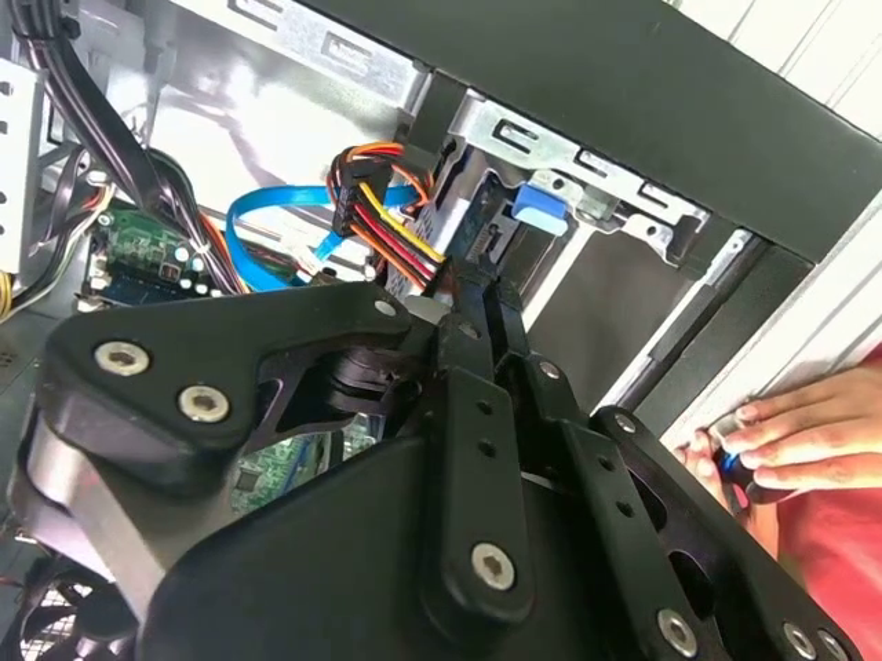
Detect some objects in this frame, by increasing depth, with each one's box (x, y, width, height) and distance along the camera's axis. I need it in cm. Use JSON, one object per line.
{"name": "black cable bundle", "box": [7, 0, 237, 293], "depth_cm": 20.5}
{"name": "black cable bundle", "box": [39, 147, 48, 95], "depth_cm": 22.8}
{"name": "green circuit board", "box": [103, 211, 93, 71], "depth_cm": 31.0}
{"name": "black cooling fan", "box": [3, 559, 135, 102], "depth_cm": 34.0}
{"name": "green circuit board", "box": [230, 416, 146, 99], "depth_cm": 42.1}

